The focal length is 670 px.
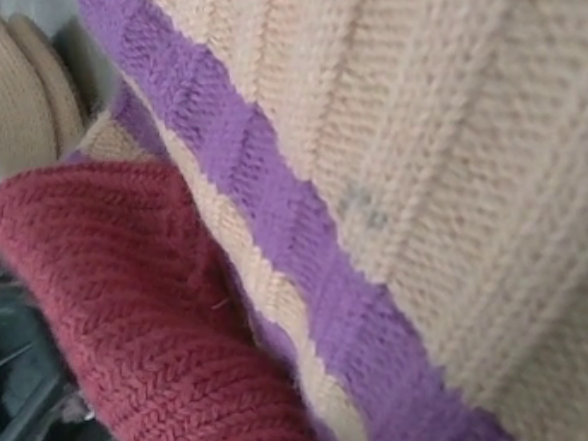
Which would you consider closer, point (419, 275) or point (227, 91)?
point (419, 275)

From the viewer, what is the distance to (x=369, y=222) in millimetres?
72

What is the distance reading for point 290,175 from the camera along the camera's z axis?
8.4 centimetres

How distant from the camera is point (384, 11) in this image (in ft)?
0.22

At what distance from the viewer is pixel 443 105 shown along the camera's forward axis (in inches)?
2.46

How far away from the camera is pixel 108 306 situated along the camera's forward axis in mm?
92

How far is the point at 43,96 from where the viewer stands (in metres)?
0.17

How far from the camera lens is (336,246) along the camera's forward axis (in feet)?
0.26

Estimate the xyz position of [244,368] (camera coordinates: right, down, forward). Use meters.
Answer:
(-0.007, 0.019, 0.087)

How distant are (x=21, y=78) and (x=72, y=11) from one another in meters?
0.03

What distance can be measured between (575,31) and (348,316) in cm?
3.8

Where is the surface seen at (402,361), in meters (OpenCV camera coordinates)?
(0.011, 0.015, 0.070)

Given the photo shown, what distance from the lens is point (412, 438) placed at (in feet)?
0.23

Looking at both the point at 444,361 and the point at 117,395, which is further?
the point at 117,395

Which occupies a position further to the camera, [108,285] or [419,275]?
[108,285]

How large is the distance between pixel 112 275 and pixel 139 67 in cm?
3.2

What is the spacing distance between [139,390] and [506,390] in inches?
1.85

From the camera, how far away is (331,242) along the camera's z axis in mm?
78

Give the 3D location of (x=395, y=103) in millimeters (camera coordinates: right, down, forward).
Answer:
(10, -11, 67)

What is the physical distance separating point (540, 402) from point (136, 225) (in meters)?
0.07
